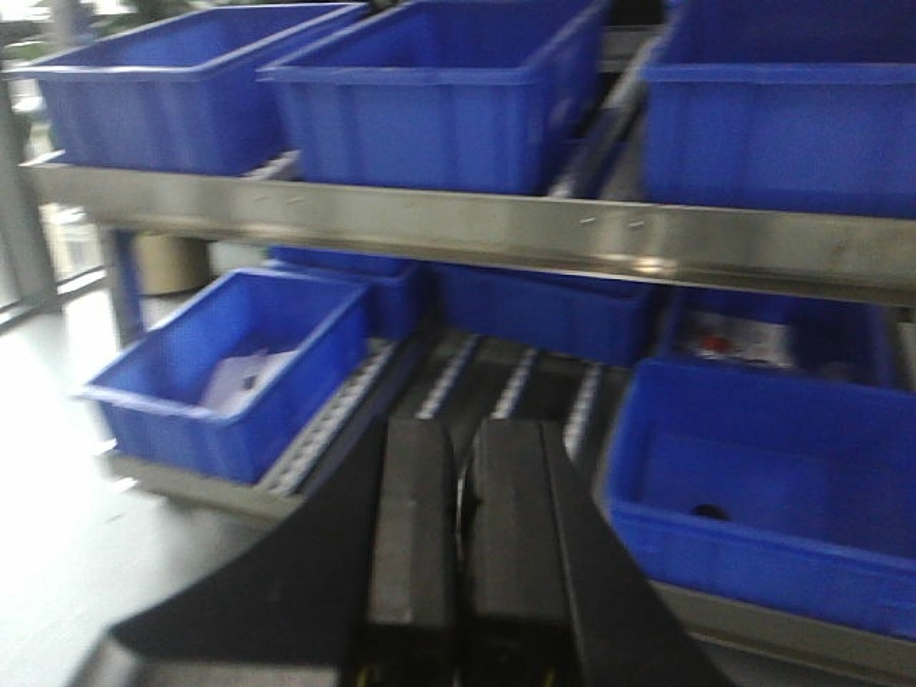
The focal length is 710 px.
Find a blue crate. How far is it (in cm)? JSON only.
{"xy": [268, 311], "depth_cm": 163.0}
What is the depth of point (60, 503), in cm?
156.5
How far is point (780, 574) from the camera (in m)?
0.95
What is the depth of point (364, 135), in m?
0.90
